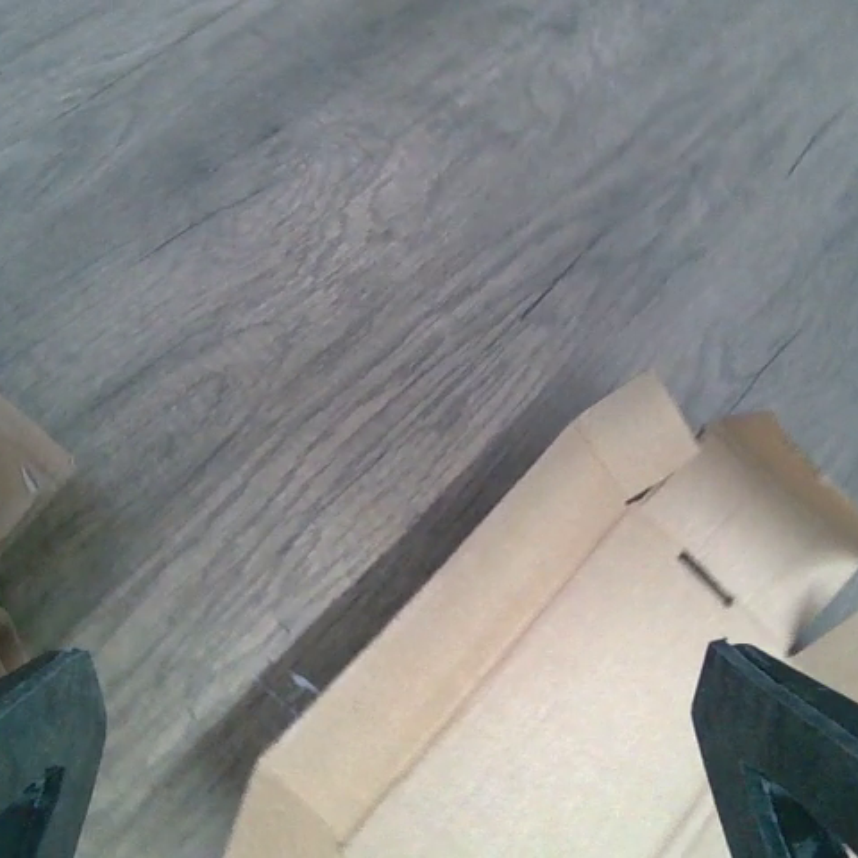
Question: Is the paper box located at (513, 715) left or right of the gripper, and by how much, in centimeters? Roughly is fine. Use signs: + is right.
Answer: +5

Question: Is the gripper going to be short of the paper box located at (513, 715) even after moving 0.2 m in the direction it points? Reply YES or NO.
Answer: NO

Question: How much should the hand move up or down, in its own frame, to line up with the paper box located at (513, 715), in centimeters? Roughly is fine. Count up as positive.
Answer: -14

